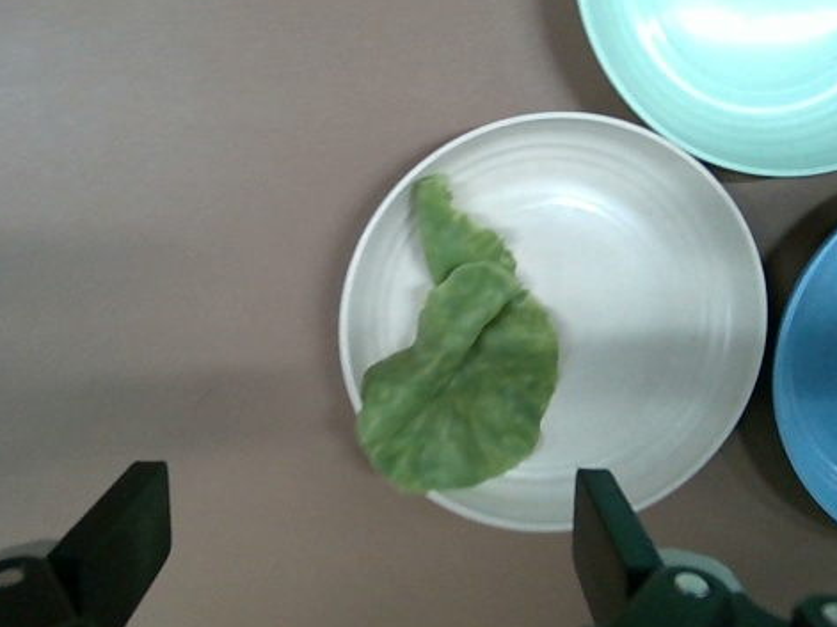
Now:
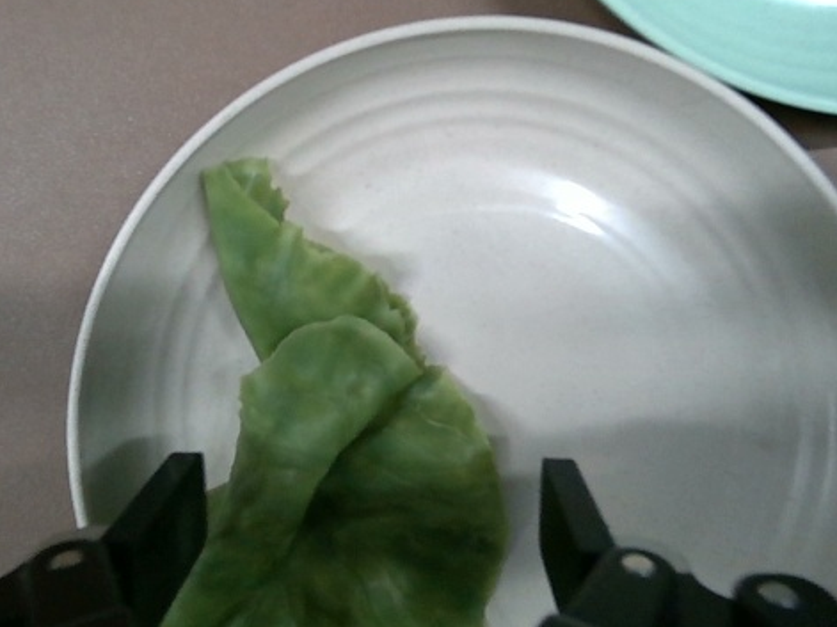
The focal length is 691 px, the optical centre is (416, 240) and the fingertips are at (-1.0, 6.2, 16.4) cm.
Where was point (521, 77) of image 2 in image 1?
[584, 139]
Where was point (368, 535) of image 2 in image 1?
[486, 377]
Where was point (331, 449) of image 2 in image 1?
[477, 329]
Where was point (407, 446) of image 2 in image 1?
[512, 330]
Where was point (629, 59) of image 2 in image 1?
[640, 136]
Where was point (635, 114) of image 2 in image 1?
[640, 162]
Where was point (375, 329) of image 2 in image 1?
[500, 268]
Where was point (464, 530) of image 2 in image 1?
[535, 377]
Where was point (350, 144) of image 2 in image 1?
[488, 167]
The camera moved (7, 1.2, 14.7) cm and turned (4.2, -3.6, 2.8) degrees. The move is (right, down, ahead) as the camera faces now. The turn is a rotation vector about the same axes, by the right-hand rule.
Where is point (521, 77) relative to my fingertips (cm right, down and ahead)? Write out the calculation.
In image 1: (584, 139)
Lens distortion: small
Corrected for the turn = (584, 139) rotated by (-4.2, 3.6, -2.8) degrees = (625, 180)
Parallax in x = 625 − 521 = 104 px
Pixels from centre = 625 − 416 = 209 px
Depth = (focal length × move right − pixels from centre × move ahead) / parallax = (691 × 7 − 209 × 14.7) / 104 = (4837 − 3072.3) / 104 = 1764.7 / 104 = 17.0 cm
Right of the camera = (x − centre x) × depth / focal length = (521 − 416) × 17.0 / 691 = 2.6 cm
Down from the camera = (y − centre y) × depth / focal length = (77 − 240) × 17.0 / 691 = -4.0 cm
From the fingertips = (right, down, depth) − fingertips = (2.6, -4.0, 17.0) − (-1.0, 6.2, 16.4) = (3.6, -10.2, 0.6) cm
Is that point where the fingertips would close? no
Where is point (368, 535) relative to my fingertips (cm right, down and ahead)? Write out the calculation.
In image 1: (486, 377)
Lens distortion: small
Corrected for the turn = (486, 377) rotated by (-4.2, 3.6, -2.8) degrees = (540, 427)
Parallax in x = 540 − 368 = 172 px
Pixels from centre = 540 − 416 = 124 px
Depth = (focal length × move right − pixels from centre × move ahead) / parallax = (691 × 7 − 124 × 14.7) / 172 = (4837 − 1822.8) / 172 = 3014.2 / 172 = 17.5 cm
Right of the camera = (x − centre x) × depth / focal length = (368 − 416) × 17.5 / 691 = -1.2 cm
Down from the camera = (y − centre y) × depth / focal length = (535 − 240) × 17.5 / 691 = 7.5 cm
From the fingertips = (right, down, depth) − fingertips = (-1.2, 7.5, 17.5) − (-1.0, 6.2, 16.4) = (-0.2, 1.3, 1.1) cm
Is that point where the fingertips would close? maybe
